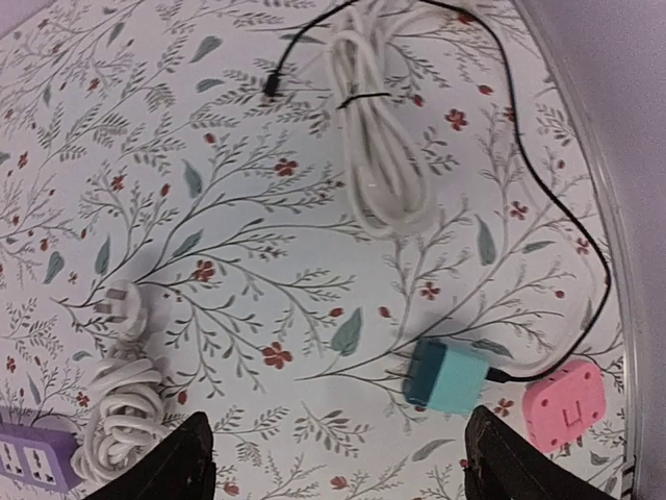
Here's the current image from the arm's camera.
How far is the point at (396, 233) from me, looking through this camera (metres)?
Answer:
Approximately 0.228 m.
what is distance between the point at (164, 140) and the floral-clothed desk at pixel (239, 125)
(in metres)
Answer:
Approximately 0.062 m.
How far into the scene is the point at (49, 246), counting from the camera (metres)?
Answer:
Approximately 0.239 m.
